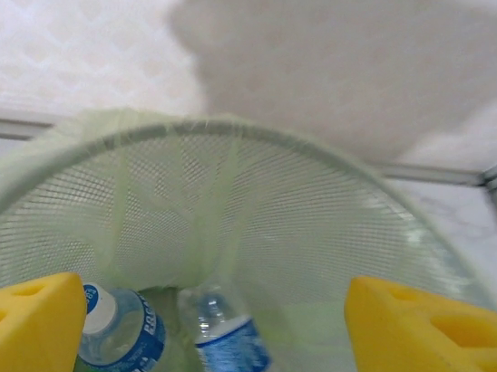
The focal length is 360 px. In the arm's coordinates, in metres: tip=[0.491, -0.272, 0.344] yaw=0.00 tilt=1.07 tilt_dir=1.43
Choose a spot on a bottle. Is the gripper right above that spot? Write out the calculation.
Bottle: pixel (127, 345)
Going straight down, the gripper lands at: (147, 355)
Offset right in the image ≈ -0.016 m
Offset up in the image ≈ 0.005 m
Image right, in the arm's axes = (cos(yaw), sin(yaw)) = (cos(0.00), sin(0.00)) = (1.000, 0.000)
Image up, in the arm's axes = (-sin(yaw), cos(yaw)) = (0.000, 1.000)
Move = offset right * image right + offset up * image up = -0.016 * (1.000, 0.000) + 0.005 * (0.000, 1.000) = (-0.016, 0.005) m
New position = tip + move = (0.491, -0.272) + (-0.016, 0.005) = (0.475, -0.267) m
Distance to move = sqrt((-0.016)^2 + 0.005^2) = 0.017 m
Lined up (within 0.02 m)? 0.017 < 0.02, so yes
